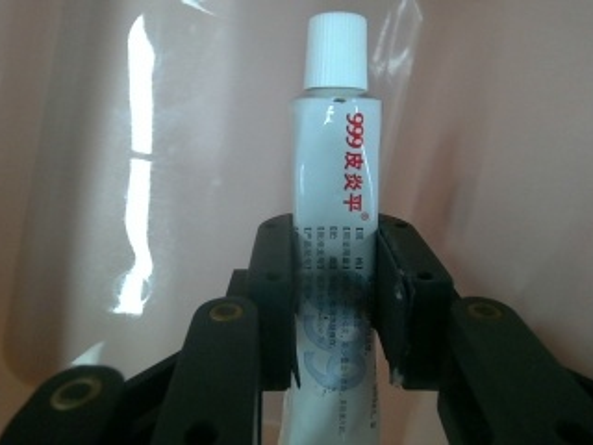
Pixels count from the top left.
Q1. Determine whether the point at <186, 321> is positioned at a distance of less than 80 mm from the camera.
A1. no

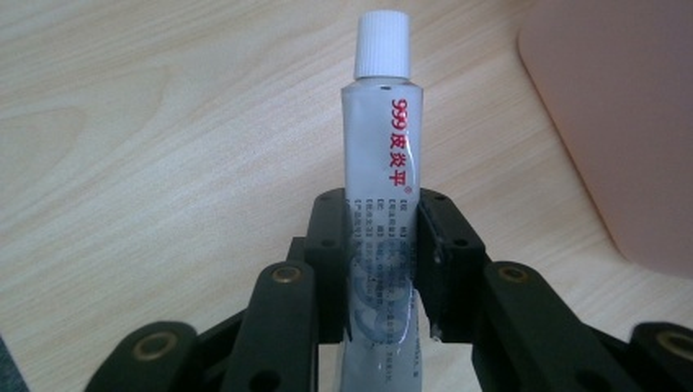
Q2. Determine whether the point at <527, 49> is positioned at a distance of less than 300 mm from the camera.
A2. yes

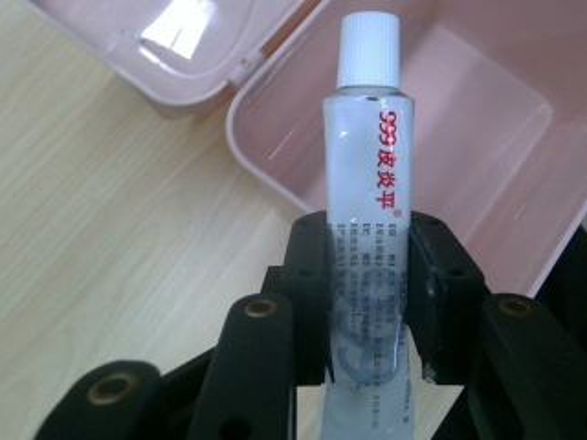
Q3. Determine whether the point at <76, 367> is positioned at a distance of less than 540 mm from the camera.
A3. yes

